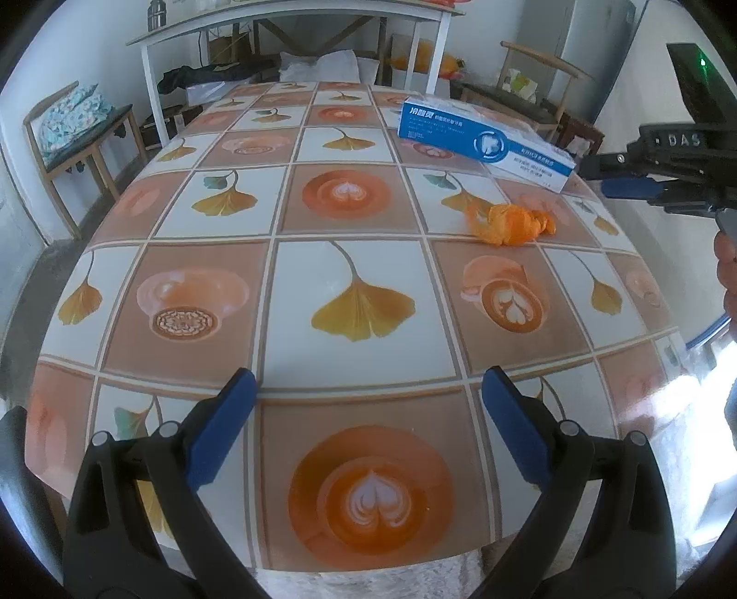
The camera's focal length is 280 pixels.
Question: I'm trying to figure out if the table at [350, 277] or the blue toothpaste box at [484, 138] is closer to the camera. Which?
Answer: The table.

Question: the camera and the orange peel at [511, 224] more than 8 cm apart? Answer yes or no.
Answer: Yes.

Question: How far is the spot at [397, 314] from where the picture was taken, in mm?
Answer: 144 mm.

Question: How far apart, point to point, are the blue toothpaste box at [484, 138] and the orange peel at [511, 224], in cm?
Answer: 13.7 cm.

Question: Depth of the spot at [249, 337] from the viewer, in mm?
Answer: 128 mm.

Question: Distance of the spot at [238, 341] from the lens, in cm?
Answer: 12.6 cm.

